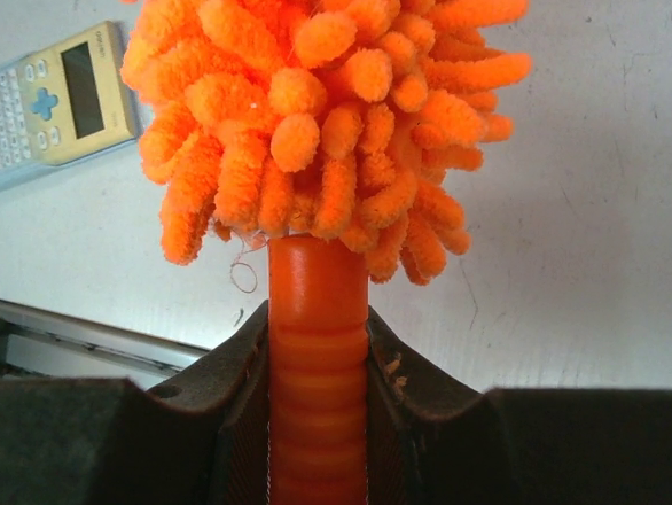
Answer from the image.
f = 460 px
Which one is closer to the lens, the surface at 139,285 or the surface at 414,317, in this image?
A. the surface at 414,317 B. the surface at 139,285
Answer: A.
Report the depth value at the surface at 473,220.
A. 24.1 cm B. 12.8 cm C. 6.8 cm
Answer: A.
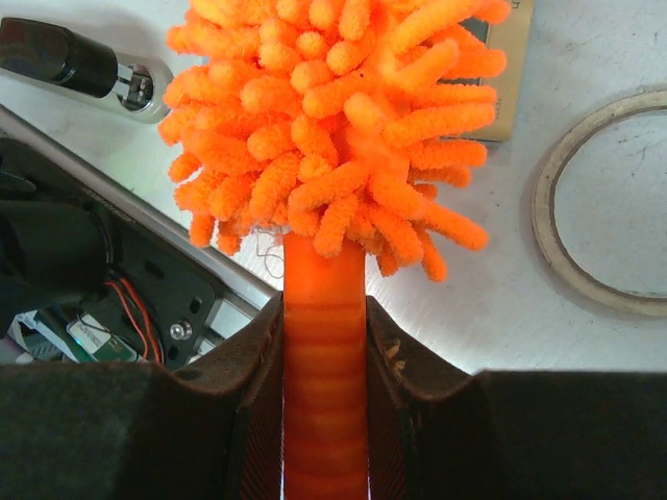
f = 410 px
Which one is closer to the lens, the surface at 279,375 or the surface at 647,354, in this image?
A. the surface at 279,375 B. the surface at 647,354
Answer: A.
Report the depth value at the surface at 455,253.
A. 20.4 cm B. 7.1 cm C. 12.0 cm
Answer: A.
